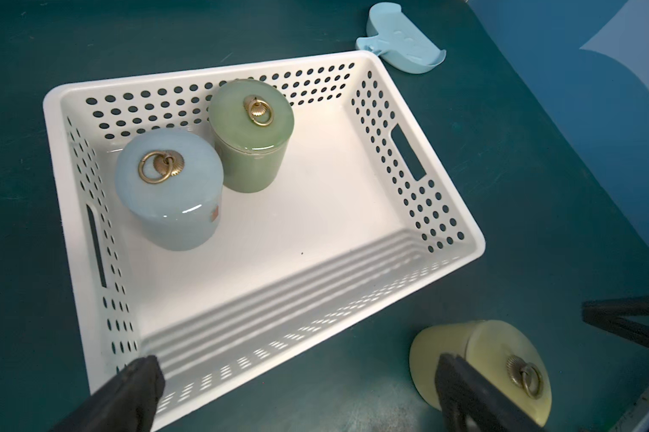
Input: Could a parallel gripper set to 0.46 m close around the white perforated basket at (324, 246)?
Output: Yes
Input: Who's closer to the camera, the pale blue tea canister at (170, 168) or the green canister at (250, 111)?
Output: That's the pale blue tea canister.
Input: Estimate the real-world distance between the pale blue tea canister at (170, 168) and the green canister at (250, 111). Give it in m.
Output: Around 0.081 m, point to point.
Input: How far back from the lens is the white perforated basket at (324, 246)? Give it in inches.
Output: 12.6 in or so.
